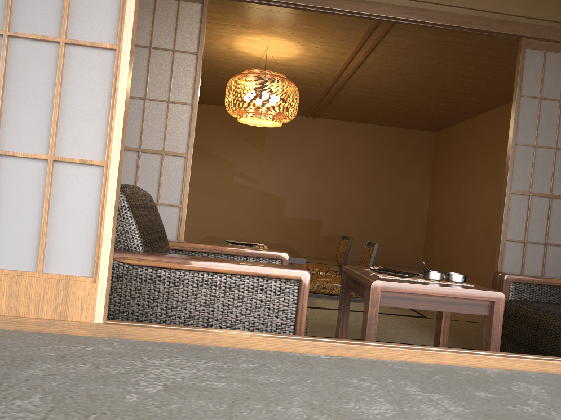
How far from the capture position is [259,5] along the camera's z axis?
4360 millimetres

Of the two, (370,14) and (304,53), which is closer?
(370,14)

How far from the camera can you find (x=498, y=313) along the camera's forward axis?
1.95 meters

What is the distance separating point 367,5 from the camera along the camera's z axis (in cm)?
294

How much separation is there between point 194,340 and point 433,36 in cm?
424

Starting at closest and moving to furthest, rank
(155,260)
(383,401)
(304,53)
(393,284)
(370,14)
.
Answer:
(383,401) < (155,260) < (393,284) < (370,14) < (304,53)

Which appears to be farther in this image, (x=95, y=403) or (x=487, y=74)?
(x=487, y=74)

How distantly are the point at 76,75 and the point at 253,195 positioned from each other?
6.11m

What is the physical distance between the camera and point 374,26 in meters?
4.49

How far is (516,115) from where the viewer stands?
120 inches

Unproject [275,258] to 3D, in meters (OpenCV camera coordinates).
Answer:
(-0.03, 0.24, 2.50)

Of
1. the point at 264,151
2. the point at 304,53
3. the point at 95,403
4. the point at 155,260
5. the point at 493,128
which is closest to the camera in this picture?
the point at 95,403

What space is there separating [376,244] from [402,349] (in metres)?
3.28

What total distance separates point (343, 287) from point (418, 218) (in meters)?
7.06

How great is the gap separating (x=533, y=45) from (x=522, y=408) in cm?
271

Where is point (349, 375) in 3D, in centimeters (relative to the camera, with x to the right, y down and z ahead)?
(15, 37, 110)

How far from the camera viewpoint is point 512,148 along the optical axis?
119 inches

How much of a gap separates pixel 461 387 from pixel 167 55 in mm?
2682

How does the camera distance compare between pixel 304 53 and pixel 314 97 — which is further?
pixel 314 97

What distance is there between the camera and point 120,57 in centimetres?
122

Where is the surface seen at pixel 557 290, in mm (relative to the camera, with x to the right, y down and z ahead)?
(1459, 424, 2623)

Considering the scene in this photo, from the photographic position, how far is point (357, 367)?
3.84ft

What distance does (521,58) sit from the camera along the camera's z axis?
9.97 ft
